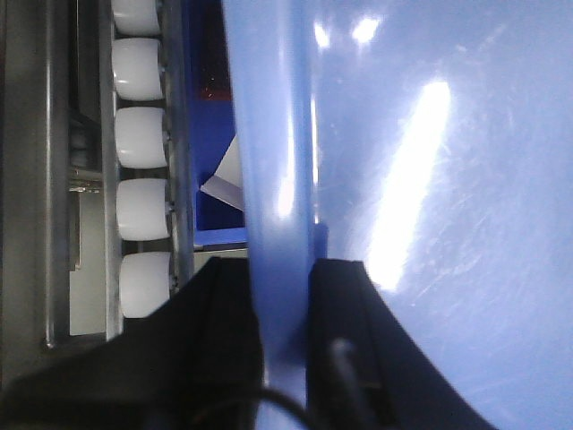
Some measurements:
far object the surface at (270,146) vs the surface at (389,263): surface at (389,263)
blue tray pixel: (429,178)
